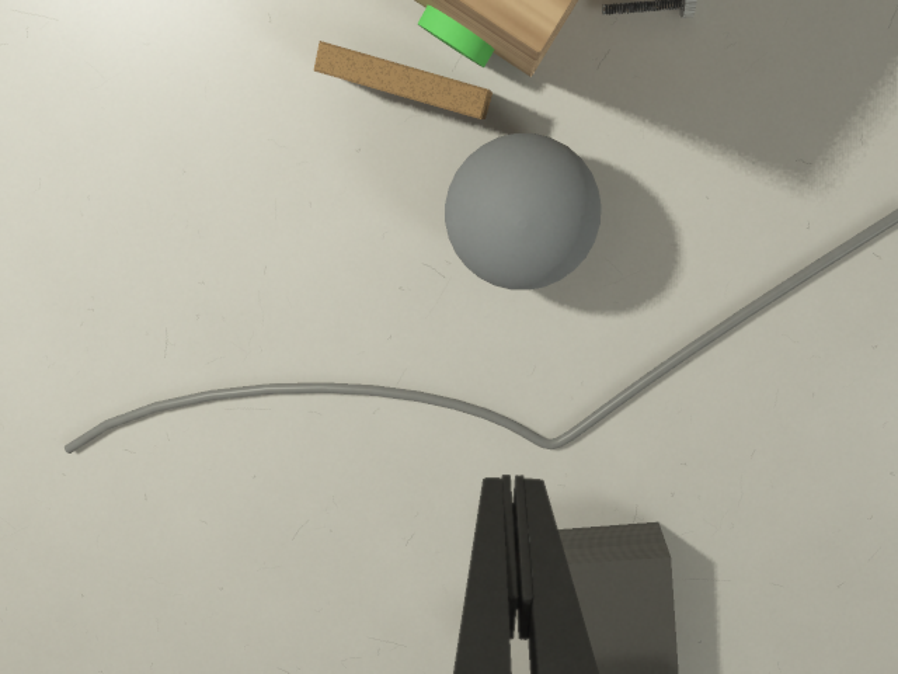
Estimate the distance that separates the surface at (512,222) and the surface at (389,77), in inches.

2.7 inches

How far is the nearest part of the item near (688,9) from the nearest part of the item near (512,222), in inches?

2.0 inches

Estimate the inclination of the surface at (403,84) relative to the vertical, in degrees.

90°

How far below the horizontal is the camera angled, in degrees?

72°

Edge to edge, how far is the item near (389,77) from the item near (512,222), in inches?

0.3 inches

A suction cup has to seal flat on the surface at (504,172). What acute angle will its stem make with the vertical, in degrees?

38°

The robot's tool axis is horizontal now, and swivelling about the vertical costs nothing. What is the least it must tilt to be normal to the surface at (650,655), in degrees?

90°

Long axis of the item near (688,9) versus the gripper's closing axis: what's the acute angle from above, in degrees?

4°

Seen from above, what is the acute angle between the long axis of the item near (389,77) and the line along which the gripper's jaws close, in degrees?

15°

